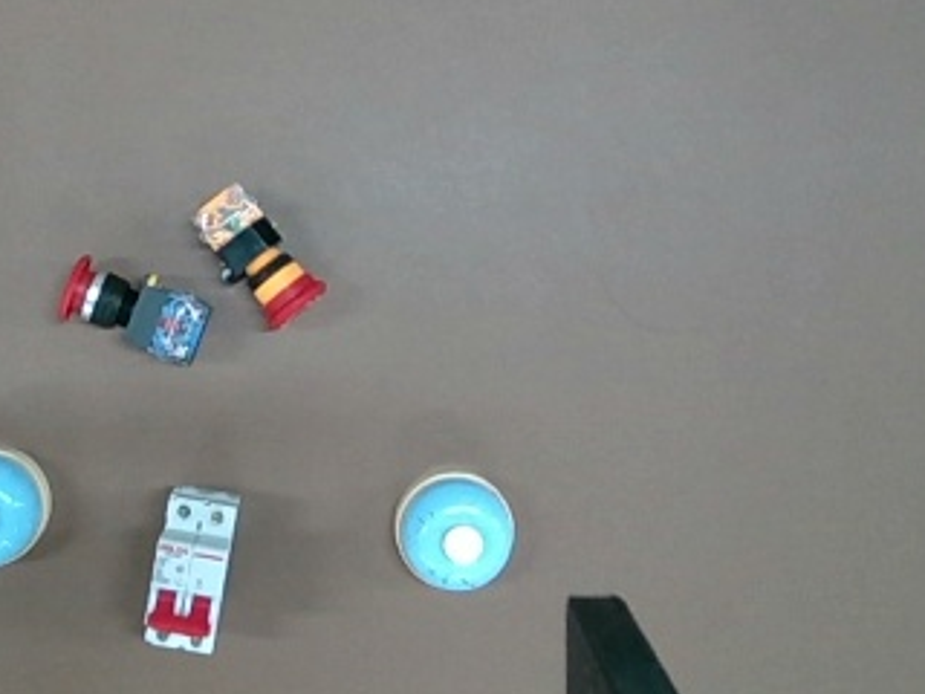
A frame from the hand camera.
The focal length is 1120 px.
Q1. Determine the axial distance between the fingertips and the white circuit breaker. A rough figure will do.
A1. 40cm

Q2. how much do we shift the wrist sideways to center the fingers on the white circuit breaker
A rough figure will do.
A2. 4cm left

